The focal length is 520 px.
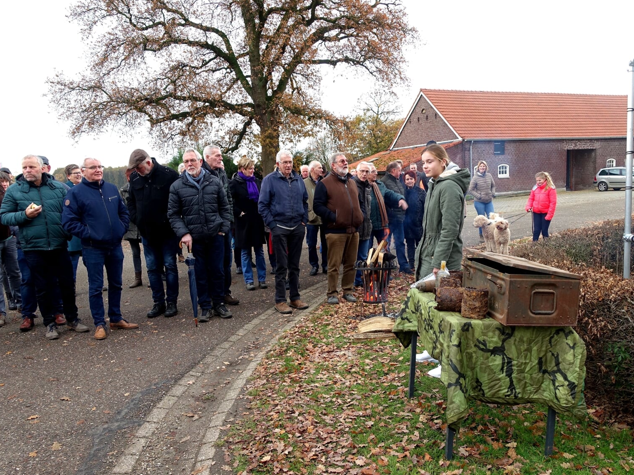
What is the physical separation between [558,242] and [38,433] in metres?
6.97

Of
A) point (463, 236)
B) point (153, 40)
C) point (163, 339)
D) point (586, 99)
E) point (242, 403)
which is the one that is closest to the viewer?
point (242, 403)

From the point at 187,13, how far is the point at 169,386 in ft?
76.2

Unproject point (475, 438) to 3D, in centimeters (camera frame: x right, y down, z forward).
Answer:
(117, 148, 380)

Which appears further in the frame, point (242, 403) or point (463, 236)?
point (463, 236)

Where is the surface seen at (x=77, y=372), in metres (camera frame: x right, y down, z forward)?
(-2.53, 1.42, 5.65)

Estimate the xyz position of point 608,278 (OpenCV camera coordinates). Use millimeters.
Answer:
(2524, 356, 4437)

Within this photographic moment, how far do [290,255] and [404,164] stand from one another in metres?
25.1

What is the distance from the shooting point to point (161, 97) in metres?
24.2

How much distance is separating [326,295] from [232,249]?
15.7 ft

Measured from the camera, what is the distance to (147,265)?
766 centimetres

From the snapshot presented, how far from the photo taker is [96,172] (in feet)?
21.9

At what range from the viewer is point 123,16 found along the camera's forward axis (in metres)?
24.6

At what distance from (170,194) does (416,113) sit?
33750mm

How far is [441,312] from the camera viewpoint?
3.62 metres

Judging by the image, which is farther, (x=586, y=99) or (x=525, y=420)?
(x=586, y=99)

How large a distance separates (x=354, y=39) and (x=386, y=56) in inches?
70.9

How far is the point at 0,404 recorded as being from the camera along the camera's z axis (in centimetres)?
495

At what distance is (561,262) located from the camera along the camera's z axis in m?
5.44

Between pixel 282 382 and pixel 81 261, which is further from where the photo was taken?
pixel 81 261

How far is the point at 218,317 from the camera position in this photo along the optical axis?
24.7 ft

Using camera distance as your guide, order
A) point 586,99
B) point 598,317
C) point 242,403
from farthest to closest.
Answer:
1. point 586,99
2. point 242,403
3. point 598,317

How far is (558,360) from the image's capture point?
3314mm
